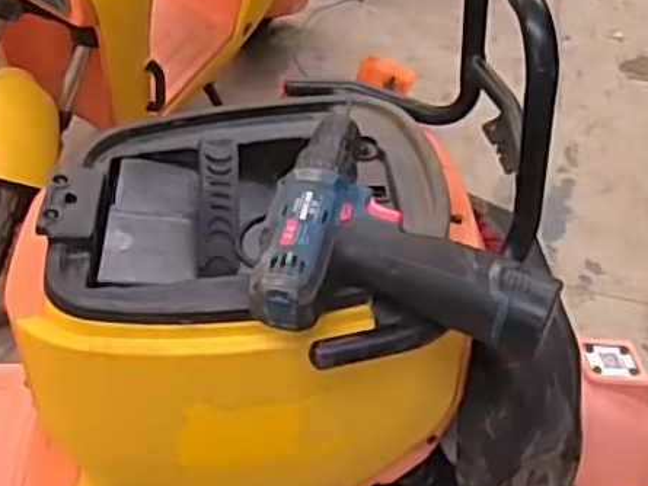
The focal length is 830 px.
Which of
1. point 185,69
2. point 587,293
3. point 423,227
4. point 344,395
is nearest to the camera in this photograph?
point 423,227

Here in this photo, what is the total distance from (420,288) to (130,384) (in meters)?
0.230

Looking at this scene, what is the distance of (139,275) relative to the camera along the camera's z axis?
0.631m

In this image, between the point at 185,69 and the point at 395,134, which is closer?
the point at 395,134

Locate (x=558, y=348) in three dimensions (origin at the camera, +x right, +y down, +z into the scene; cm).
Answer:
(18.7, 8.3, 68.6)

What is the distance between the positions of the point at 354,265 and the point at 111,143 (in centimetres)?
30.3

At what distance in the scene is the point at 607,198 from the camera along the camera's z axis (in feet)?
6.716

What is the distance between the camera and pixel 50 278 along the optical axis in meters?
0.608

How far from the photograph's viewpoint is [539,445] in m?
0.680

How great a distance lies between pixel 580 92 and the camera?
2.539 metres

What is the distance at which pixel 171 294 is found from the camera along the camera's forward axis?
23.95 inches

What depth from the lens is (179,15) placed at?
74.87 inches

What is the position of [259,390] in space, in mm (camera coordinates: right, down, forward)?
(-46, 104, 594)

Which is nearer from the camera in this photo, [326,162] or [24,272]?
[326,162]

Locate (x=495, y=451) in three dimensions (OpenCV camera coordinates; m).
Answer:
(0.134, 0.163, 0.678)

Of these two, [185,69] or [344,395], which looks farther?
[185,69]

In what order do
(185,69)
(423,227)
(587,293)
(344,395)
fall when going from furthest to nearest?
(185,69) → (587,293) → (344,395) → (423,227)

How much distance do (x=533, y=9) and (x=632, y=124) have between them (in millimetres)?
2053

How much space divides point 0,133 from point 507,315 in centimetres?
103.6

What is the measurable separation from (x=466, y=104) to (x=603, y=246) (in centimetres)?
126.6

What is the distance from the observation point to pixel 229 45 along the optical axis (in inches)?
78.70

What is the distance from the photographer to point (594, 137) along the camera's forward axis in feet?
7.553

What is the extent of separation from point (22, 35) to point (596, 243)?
1.292m
